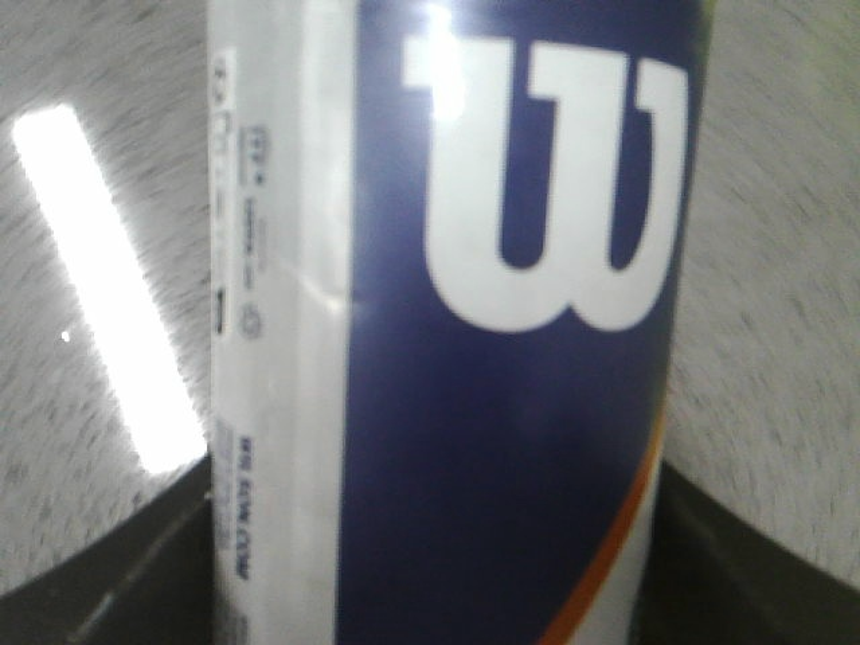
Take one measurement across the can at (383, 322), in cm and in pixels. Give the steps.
Physical span ≈ 5.6 cm
Edges: (211, 322), (673, 322)
Span in the image = 673 - 211 = 462 px
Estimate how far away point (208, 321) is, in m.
0.231
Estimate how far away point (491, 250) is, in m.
0.066
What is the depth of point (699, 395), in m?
0.258
